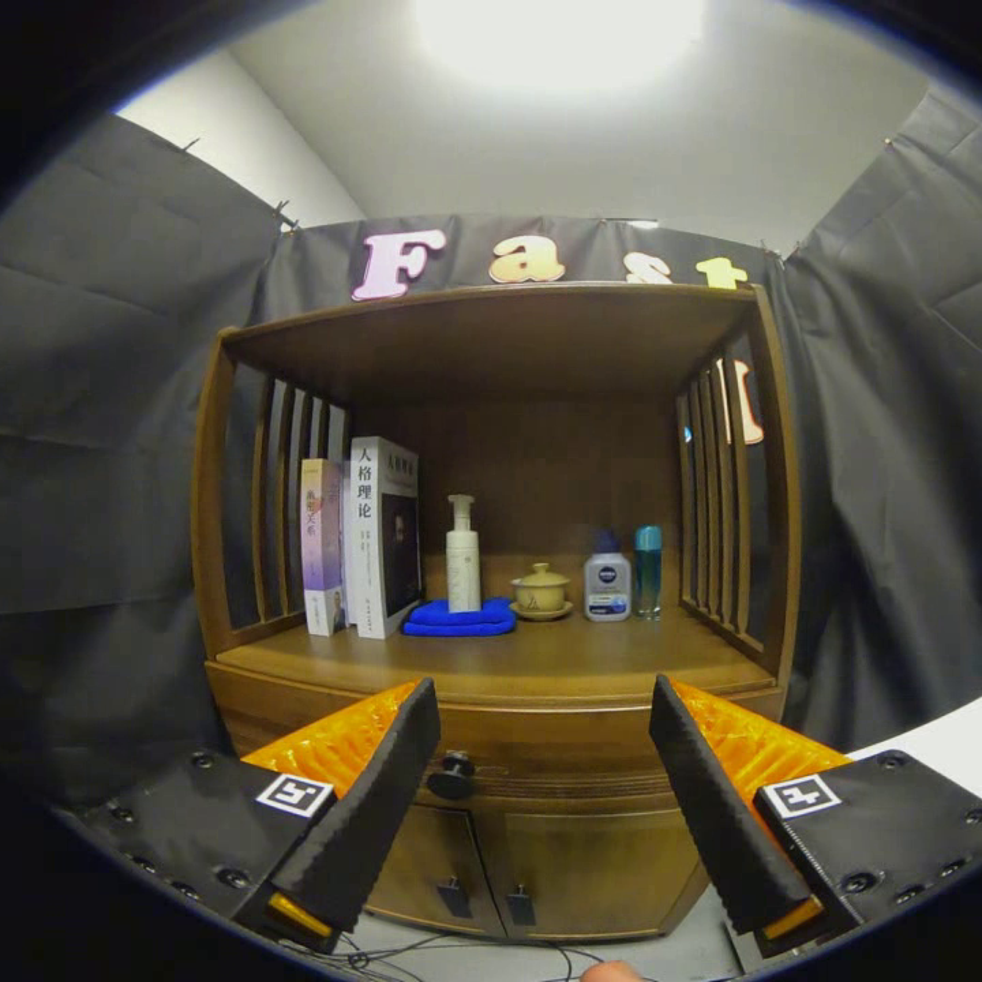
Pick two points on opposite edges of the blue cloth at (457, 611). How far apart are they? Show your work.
True size ≈ 12.2 cm
Edges: (410, 613), (509, 610)
Size in pixels = √((509 − 410)² + (613 − 610)²) = 99 px
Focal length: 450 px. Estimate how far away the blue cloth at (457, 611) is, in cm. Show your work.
Distance = focal length × true size ÷ size in pixels = 450 × 12.2 ÷ 99 = 55.5 cm
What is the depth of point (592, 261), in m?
1.27
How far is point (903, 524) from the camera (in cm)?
80.4
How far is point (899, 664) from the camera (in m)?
0.71
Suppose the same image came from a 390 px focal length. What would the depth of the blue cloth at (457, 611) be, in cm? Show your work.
Distance = focal length × true size ÷ size in pixels = 390 × 12.2 ÷ 99 = 48.1 cm
